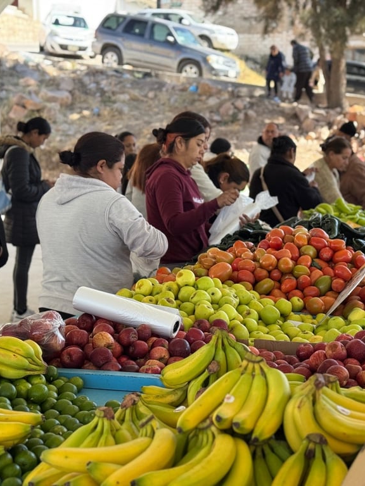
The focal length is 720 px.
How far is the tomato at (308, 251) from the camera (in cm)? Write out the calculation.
Opposite edges: (300, 248), (317, 254)
Actual size ≈ 11.0 cm
Size in pixels = √((317 − 300)² + (254 − 248)²) = 18 px
Distance = focal length × actual size ÷ size in pixels = 720 × 11.0 ÷ 18 = 440.0 cm
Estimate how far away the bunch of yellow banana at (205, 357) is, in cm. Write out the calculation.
Opposite edges: (166, 387), (234, 338)
Actual size ≈ 24.3 cm
Size in pixels = √((234 − 166)² + (387 − 338)²) = 84 px
Distance = focal length × actual size ÷ size in pixels = 720 × 24.3 ÷ 84 = 208.3 cm
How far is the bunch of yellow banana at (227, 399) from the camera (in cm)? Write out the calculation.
Opposite edges: (178, 419), (283, 419)
Actual size ≈ 24.3 cm
Size in pixels = 283 − 178 = 105 px
Distance = focal length × actual size ÷ size in pixels = 720 × 24.3 ÷ 105 = 166.6 cm
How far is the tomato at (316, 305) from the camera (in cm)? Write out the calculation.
Opposite edges: (305, 306), (325, 306)
Actual size ≈ 10.7 cm
Size in pixels = 325 − 305 = 20 px
Distance = focal length × actual size ÷ size in pixels = 720 × 10.7 ÷ 20 = 385.2 cm
